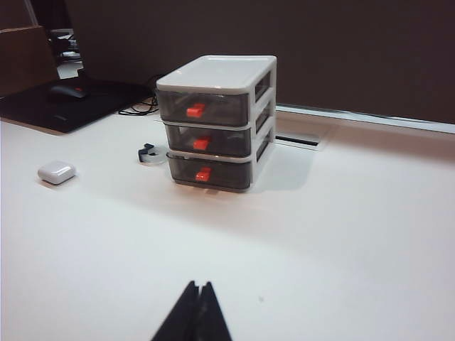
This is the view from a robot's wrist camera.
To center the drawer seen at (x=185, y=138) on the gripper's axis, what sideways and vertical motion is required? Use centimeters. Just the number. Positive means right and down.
(-6.4, 12.3)

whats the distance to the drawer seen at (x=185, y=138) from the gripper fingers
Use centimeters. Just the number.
38.1

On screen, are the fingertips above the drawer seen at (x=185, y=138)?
no

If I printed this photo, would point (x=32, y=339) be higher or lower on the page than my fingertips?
lower

